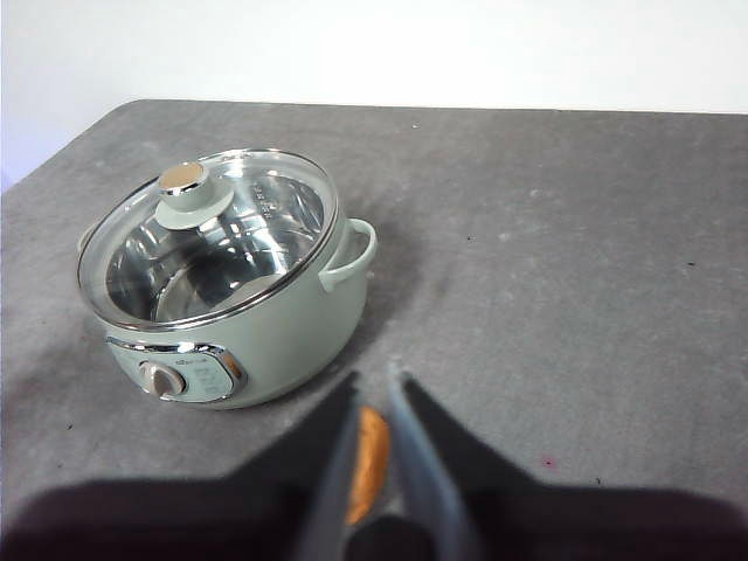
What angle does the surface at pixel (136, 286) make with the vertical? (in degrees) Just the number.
20
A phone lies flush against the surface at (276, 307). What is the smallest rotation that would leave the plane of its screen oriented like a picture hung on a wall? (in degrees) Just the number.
6
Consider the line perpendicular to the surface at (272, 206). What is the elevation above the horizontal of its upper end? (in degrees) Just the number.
20
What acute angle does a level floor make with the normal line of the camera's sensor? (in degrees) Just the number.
45
